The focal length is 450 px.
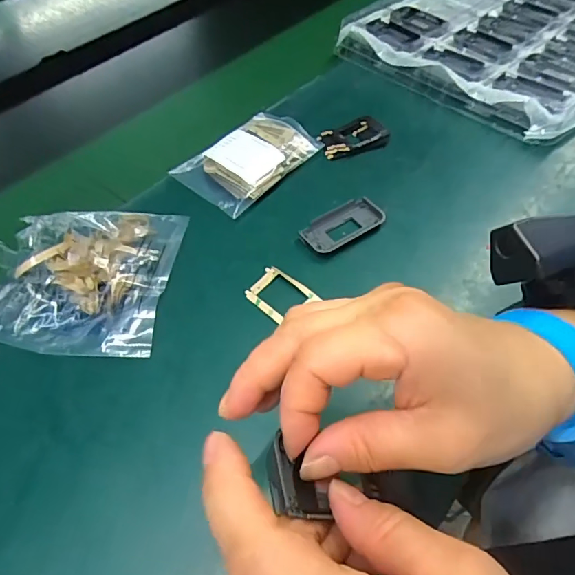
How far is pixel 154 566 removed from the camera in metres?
0.255

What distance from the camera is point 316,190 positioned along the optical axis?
0.429 m

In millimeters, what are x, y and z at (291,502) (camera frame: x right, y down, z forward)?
(2, 85, 177)

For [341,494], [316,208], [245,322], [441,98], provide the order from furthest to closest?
[441,98] > [316,208] > [245,322] > [341,494]

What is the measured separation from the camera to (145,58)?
63.3 centimetres

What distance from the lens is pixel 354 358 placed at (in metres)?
0.169

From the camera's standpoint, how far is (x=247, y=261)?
1.236 feet

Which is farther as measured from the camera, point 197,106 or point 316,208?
point 197,106

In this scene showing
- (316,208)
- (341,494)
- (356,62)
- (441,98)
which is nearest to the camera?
(341,494)

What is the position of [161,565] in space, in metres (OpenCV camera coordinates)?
(-0.072, 0.158, 0.255)

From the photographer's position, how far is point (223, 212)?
409 millimetres

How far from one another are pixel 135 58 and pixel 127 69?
1.9 cm

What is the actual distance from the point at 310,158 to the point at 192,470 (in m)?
0.308

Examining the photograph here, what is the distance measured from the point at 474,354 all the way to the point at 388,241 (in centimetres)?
23.2

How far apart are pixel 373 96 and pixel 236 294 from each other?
0.317m

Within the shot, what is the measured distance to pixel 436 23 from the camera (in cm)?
57.8

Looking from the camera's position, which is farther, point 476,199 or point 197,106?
point 197,106

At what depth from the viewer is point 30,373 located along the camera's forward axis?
12.52 inches

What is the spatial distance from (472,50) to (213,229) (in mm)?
394

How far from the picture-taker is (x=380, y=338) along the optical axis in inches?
6.57

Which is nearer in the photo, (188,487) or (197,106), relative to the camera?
(188,487)

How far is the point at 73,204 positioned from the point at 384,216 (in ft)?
0.999

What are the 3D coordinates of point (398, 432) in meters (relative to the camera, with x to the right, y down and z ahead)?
(0.044, 0.057, 0.176)
